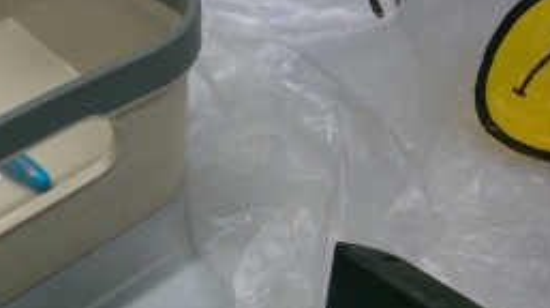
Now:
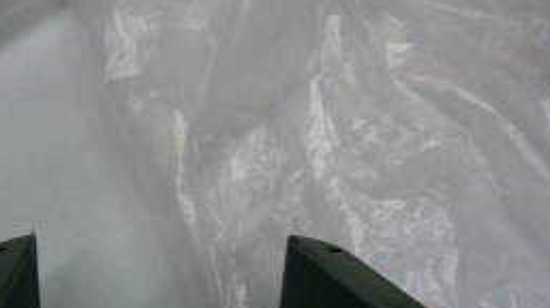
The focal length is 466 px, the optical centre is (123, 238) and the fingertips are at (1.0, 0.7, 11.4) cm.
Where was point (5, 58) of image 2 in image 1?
[159, 293]
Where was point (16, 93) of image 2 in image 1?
out of view
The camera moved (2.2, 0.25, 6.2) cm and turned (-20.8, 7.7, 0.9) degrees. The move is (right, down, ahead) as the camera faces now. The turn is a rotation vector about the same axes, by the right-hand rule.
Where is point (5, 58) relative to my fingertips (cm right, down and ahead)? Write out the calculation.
Match in image 1: (159, 293)
Lens distortion: small
Corrected for the turn = (159, 293) rotated by (20.8, -7.7, -0.9) degrees = (95, 121)
Shift in x = 95 - 5 = 90 px
Pixels from centre = 95 - 123 = -28 px
Depth = (focal length × move right - pixels from centre × move ahead) / shift = (466 × 2.2 - (-28) × 6.2) / 90 = (1025.2 - (-173.6)) / 90 = 1198.8 / 90 = 13.3 cm
Right of the camera = (x - centre x) × depth / focal length = (5 - 123) × 13.3 / 466 = -3.4 cm
Down from the camera = (y - centre y) × depth / focal length = (58 - 238) × 13.3 / 466 = -5.1 cm
From the fingertips = (right, down, depth) - fingertips = (-3.4, -5.1, 13.3) - (1.0, 0.7, 11.4) = (-4.4, -5.8, 1.9) cm
Between the fingers? no
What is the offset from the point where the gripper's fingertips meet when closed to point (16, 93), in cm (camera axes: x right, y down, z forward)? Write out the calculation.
Match in image 1: out of view, so can't triangulate
Depth ≈ 12.8 cm
Right of the camera = (x - centre x) × depth / focal length = (16 - 123) × 12.8 / 466 = -2.9 cm
Down from the camera = (y - centre y) × depth / focal length = (93 - 238) × 12.8 / 466 = -4.0 cm
From the fingertips = (right, down, depth) - fingertips = (-2.9, -4.0, 12.8) - (1.0, 0.7, 11.4) = (-3.9, -4.7, 1.4) cm
Between the fingers? no
